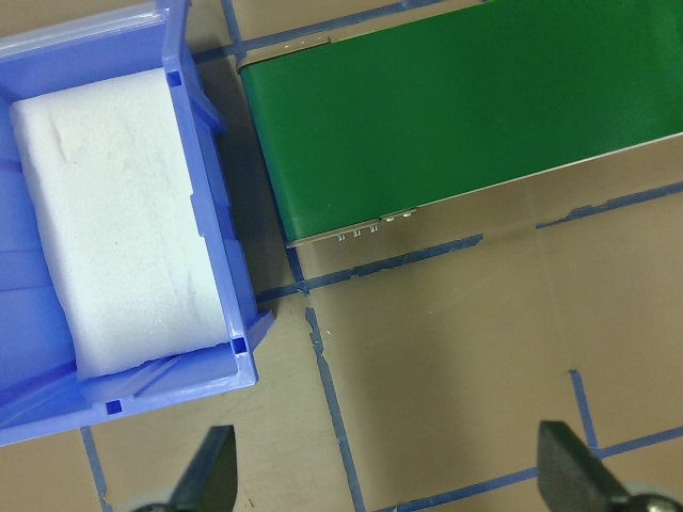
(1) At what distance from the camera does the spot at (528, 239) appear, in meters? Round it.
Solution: 0.49 m
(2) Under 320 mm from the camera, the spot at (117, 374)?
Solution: No
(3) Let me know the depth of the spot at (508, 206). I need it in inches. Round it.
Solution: 19 in
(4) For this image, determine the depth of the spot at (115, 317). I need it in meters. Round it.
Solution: 0.45 m
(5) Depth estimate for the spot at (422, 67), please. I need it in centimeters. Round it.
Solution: 42 cm
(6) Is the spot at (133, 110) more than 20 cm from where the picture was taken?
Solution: Yes
